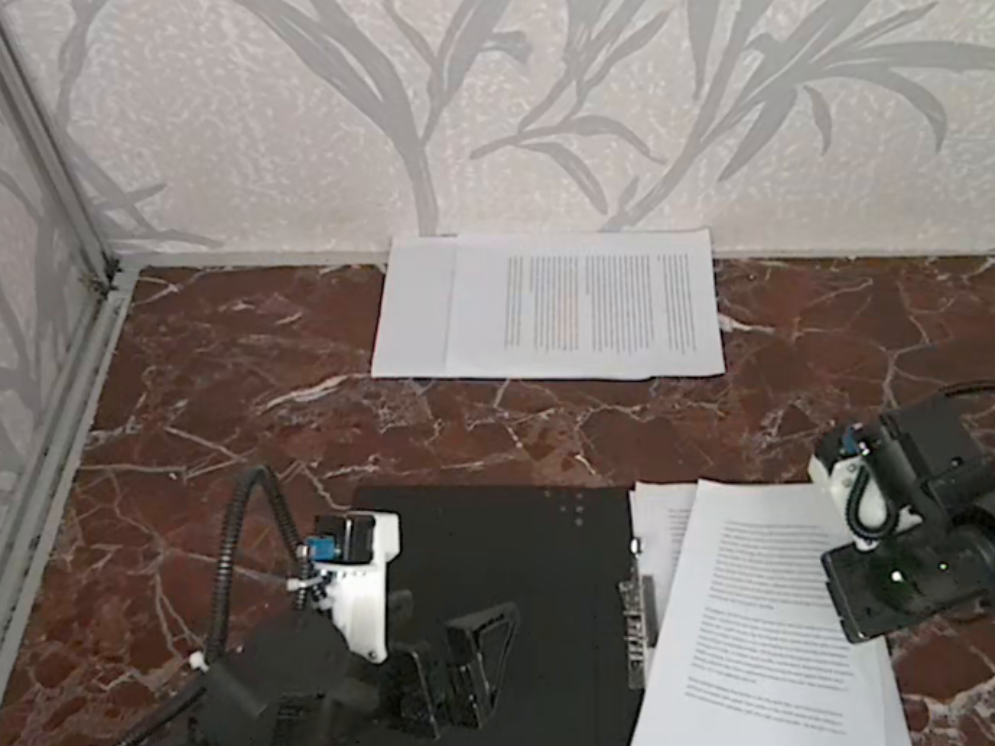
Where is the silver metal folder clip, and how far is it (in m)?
(634, 593), 0.960 m
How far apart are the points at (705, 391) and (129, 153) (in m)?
0.674
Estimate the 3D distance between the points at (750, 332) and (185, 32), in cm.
66.2
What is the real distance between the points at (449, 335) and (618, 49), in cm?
35.2
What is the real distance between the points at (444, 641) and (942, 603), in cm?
32.3
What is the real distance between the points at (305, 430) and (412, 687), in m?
0.484
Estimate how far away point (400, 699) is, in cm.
66.1
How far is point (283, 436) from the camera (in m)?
1.084
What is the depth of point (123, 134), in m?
1.134
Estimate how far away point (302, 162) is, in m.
1.172
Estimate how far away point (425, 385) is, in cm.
112.6
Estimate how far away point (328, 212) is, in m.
1.230
